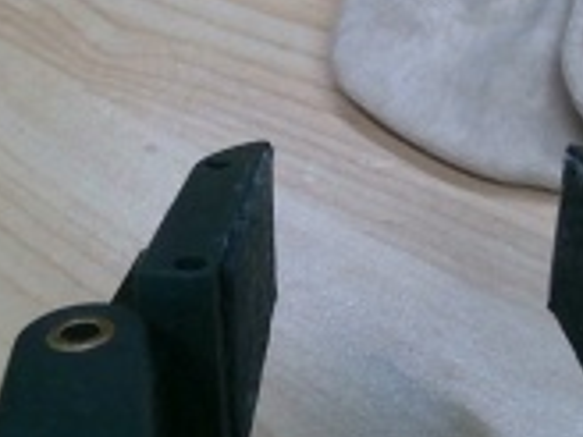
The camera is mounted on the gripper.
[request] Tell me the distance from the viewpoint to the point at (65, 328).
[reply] Around 72 mm
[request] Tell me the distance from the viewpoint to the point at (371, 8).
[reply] Around 167 mm
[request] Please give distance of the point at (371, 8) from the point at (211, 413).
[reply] Around 114 mm
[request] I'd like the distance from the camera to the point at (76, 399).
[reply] Around 63 mm
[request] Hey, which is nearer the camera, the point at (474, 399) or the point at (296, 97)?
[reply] The point at (474, 399)
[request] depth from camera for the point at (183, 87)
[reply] Around 163 mm
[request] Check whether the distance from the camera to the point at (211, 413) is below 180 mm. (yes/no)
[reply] Yes
